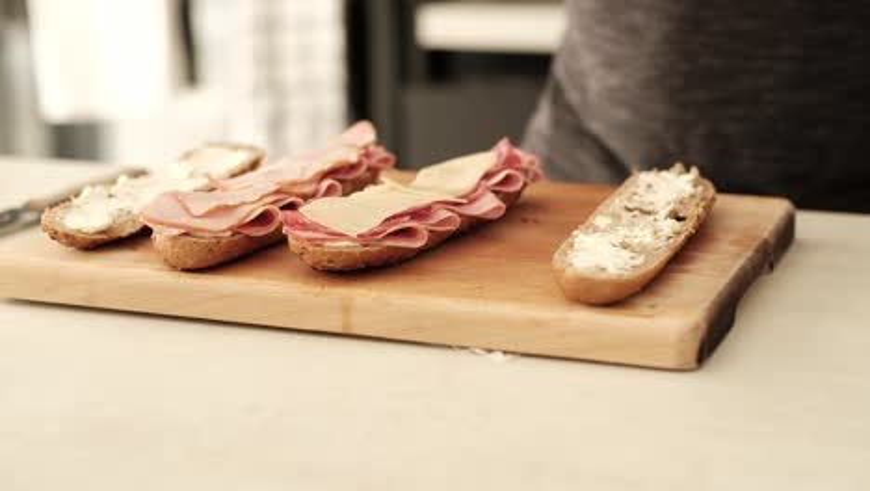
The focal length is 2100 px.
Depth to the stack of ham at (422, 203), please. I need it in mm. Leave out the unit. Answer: 1342
